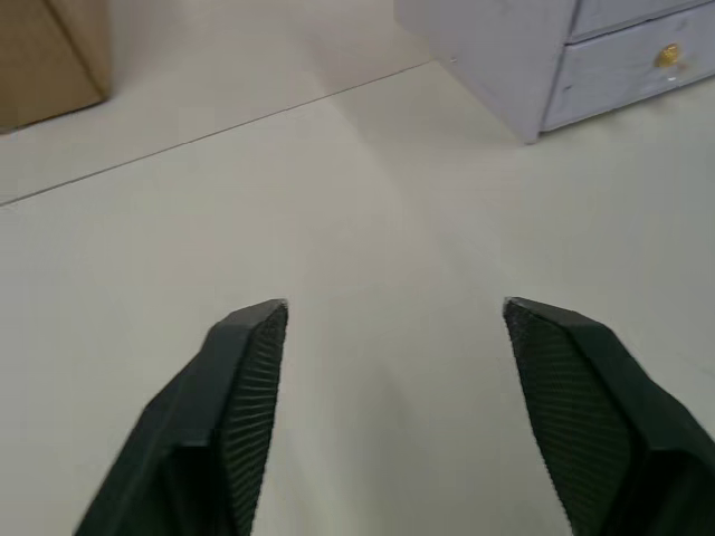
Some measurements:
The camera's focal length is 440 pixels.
> Which is closer to the camera if you compare point [527, 29] and point [232, 404]?
point [232, 404]
> I need the depth offset of point [509, 113] relative to point [269, 424], please. [inches] A rough figure will do. Number only.
7
> What's the distance to point [565, 142] from the camera position? [inches] A rough figure will do. Number only.
10
> Work out how far point [667, 83] is from the camera's viewpoint. [inches] A rough figure will do. Number only.
10
> How long would a straight line from point [527, 29] to point [206, 384] be? [inches] A rough figure will do. Number only.
10
> Q: distance between point [565, 142] and point [269, 424]? [inches] A rough figure will do. Number only.
10
